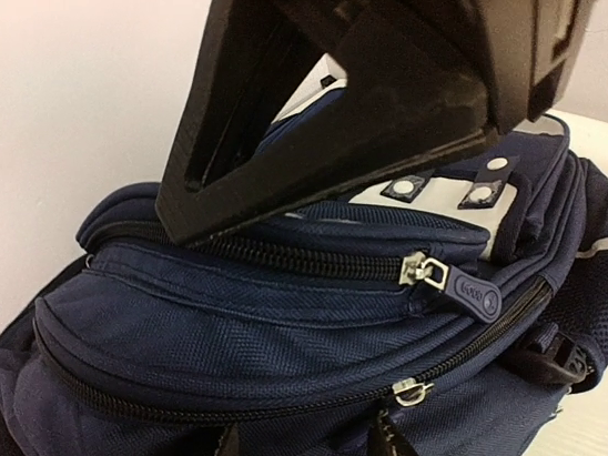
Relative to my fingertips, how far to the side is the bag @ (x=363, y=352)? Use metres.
Looks like 0.015 m to the right.
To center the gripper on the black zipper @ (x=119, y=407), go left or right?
The answer is left.
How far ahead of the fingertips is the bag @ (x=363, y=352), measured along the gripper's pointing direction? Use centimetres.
1.8 cm along the approach axis.
